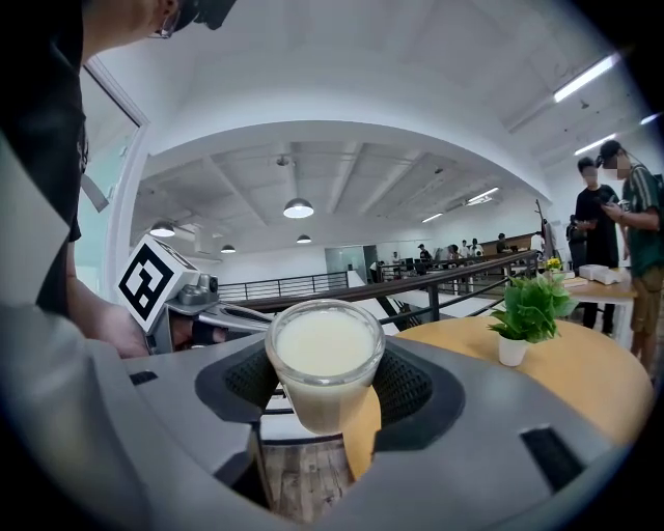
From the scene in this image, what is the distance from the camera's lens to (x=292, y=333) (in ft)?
0.242

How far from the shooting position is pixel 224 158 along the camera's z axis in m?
2.326

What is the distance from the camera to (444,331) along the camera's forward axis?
60.5 centimetres

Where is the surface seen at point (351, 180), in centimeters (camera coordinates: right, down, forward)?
(59.5, -225.5, 409.6)

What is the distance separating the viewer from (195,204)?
348.7 centimetres

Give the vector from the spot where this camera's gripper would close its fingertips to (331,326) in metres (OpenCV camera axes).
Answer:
(0.008, -0.019, -0.029)

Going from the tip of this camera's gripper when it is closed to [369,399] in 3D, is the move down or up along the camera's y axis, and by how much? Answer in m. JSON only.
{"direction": "down", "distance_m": 0.317}

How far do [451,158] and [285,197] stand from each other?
4.173m

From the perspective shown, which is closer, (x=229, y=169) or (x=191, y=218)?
(x=229, y=169)

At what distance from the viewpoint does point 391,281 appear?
0.918 m

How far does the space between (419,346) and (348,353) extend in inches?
1.39

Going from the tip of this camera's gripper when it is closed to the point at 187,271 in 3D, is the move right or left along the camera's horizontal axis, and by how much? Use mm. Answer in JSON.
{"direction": "left", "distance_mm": 147}

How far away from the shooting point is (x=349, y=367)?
0.060m

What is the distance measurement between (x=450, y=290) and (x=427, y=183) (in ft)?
10.471

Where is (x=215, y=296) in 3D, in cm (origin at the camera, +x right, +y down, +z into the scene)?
(-14.0, 4.3, 16.4)

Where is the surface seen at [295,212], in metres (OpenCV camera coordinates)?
(-0.583, -0.824, 2.525)

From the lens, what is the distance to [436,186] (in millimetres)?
4107

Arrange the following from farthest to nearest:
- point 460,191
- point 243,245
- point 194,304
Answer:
point 243,245 → point 460,191 → point 194,304

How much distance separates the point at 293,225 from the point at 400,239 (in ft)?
14.138

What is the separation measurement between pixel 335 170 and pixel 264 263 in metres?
4.350

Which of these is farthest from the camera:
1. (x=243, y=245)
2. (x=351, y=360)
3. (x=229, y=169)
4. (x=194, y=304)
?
(x=243, y=245)

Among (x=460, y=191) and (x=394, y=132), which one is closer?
(x=394, y=132)

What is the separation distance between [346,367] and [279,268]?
6332 mm

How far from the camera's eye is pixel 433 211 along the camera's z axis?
5.520 meters

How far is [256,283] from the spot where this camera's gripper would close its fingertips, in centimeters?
658.9

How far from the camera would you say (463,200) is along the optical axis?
4.421 metres

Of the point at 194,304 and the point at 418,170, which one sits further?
the point at 418,170
